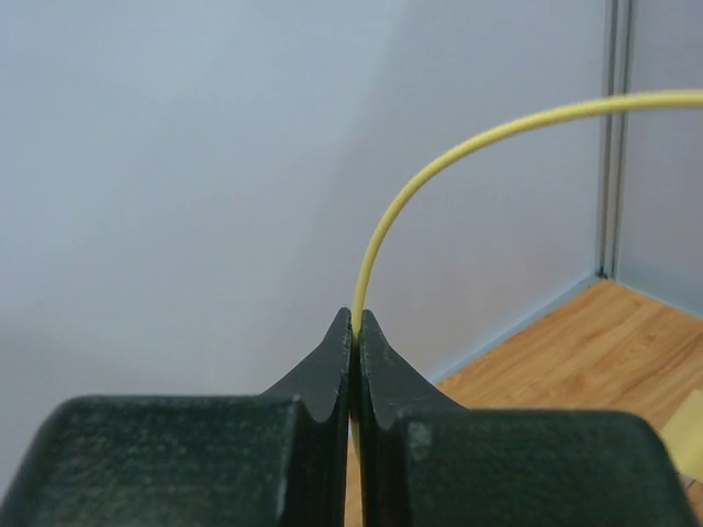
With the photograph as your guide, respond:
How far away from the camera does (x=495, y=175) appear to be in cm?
64.6

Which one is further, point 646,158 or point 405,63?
point 646,158

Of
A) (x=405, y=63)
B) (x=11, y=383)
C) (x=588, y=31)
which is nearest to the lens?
(x=11, y=383)

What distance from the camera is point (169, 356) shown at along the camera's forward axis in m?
0.50

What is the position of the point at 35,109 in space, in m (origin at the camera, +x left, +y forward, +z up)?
(0.276, 0.362, 0.135)

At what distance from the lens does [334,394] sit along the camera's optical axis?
0.08m

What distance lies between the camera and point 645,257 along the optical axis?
80.0 centimetres

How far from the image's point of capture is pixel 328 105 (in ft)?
1.59

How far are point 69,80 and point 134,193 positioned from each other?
0.11 meters

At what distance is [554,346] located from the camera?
73.0cm

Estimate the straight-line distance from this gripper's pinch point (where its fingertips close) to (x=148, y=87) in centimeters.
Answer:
36.7

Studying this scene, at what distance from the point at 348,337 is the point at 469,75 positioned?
539 mm

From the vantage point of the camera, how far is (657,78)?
647mm

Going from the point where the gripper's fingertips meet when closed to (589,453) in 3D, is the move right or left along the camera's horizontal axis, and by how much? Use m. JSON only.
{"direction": "right", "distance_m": 0.018}

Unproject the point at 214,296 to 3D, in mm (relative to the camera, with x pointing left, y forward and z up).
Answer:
(168, 500, -35)

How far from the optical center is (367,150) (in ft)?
1.73

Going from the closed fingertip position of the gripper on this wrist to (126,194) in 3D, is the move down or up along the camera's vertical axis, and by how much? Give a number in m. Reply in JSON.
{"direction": "up", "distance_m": 0.091}

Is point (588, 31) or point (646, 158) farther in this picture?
point (646, 158)

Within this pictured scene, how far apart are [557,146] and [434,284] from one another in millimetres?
304

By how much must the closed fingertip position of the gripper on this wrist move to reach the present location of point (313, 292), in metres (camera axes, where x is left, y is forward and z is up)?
(0.058, 0.415, -0.013)

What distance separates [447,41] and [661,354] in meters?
0.57

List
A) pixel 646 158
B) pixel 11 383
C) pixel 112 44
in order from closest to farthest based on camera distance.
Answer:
pixel 112 44 → pixel 11 383 → pixel 646 158

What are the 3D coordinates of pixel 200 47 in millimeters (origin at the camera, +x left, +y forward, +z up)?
(151, 405, 209)

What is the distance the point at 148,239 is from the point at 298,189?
0.561 feet

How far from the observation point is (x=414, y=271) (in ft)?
2.08

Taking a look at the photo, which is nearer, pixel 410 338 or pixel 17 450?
pixel 17 450

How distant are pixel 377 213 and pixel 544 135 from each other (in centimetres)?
31.4
